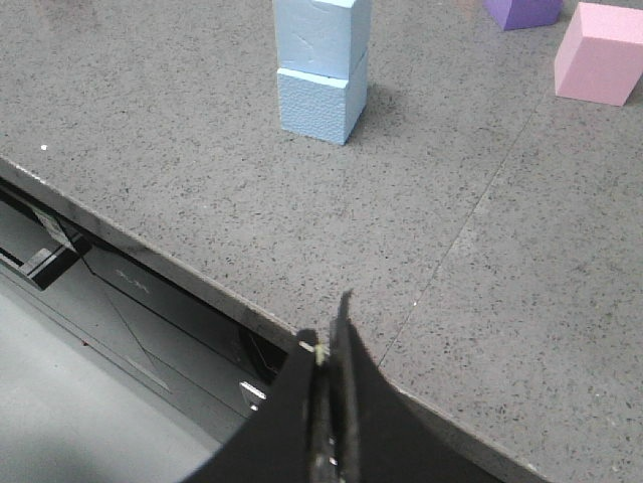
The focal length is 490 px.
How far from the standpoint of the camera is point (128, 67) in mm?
504

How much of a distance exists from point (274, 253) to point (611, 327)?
228mm

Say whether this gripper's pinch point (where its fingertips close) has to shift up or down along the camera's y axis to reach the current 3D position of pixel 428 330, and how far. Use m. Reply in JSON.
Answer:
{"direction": "down", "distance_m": 0.033}

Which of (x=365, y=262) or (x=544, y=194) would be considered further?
(x=544, y=194)

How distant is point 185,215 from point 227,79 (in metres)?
0.174

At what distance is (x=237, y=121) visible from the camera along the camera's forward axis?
45.2 centimetres

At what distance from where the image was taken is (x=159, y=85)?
48.7 cm

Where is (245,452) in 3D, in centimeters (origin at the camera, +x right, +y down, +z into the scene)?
(-1.0, 3.0, 6.8)

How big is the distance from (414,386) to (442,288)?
0.243 feet

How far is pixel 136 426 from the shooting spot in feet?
3.625

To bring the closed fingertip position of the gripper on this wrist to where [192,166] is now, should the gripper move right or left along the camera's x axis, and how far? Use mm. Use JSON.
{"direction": "left", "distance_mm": 109}

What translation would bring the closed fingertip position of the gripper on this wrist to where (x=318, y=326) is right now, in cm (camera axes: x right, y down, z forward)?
(-0.3, 3.1, 20.7)

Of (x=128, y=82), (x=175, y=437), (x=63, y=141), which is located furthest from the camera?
(x=175, y=437)

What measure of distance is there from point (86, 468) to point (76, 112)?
2.922 feet

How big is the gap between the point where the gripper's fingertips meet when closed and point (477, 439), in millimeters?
204

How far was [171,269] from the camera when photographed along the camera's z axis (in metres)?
0.370

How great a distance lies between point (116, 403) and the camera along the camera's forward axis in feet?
3.735

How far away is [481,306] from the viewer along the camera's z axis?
1.086ft

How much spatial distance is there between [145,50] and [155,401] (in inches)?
34.12

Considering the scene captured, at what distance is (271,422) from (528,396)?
0.263 meters

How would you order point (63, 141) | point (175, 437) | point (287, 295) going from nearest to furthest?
point (287, 295) < point (63, 141) < point (175, 437)

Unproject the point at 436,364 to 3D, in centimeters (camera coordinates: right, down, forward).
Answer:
(7.3, 8.3, 30.6)

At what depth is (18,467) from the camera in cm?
105.6

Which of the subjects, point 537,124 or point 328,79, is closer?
point 328,79

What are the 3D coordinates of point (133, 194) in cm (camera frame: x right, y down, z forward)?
(-14.8, -2.8, 39.7)

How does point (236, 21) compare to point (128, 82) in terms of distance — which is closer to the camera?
point (128, 82)

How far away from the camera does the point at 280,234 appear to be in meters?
0.370
